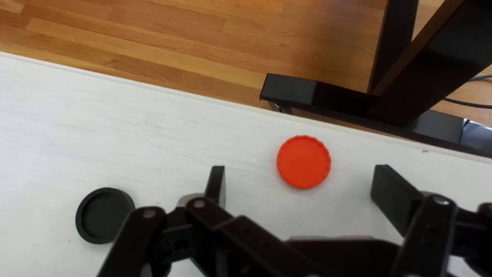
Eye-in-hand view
Q: Give me the depth of the black disc. Give it in inches. A rough figure will do.
A: I'd estimate 6 in.
Q: Please give distance of the flat orange-red circle seen at column 303, row 162 from the black disc seen at column 103, row 215. Give it in inches. A rough figure will do.
A: Straight line: 5 in.
Q: The flat orange-red circle — depth? Give it in inches. A rough figure will do.
A: About 7 in.
